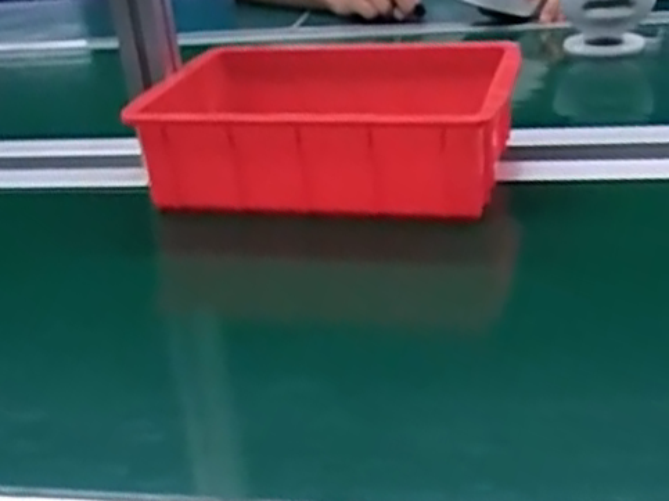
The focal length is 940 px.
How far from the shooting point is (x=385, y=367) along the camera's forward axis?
1.05 meters

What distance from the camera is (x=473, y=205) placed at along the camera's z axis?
27.29 inches

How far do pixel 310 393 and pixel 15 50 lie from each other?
0.66m

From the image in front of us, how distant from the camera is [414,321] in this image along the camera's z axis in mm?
1026

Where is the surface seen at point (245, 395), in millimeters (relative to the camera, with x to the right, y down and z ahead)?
(-97, 158, 1032)

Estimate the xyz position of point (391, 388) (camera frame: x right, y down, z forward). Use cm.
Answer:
(6.3, 15.4, 105.1)

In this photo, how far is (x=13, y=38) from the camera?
1.33 meters

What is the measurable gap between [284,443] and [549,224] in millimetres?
410

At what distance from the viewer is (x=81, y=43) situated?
1.44m

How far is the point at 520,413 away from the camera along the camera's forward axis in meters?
1.14

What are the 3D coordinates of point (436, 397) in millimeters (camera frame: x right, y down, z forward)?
(121, 173, 1106)

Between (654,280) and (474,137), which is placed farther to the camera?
(654,280)

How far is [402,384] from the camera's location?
1039 mm

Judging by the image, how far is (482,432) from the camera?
112.9 centimetres

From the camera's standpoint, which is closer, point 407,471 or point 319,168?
point 319,168

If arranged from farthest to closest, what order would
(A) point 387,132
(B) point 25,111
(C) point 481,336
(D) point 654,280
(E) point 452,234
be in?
(B) point 25,111, (D) point 654,280, (C) point 481,336, (E) point 452,234, (A) point 387,132

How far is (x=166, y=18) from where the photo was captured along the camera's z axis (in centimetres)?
81.6

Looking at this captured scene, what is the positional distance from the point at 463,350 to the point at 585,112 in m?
0.32

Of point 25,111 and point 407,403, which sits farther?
point 25,111

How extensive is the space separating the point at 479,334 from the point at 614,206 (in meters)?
0.24

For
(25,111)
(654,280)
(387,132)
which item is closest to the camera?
(387,132)

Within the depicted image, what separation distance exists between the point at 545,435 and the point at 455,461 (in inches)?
4.94

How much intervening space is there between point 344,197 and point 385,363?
41.6 centimetres
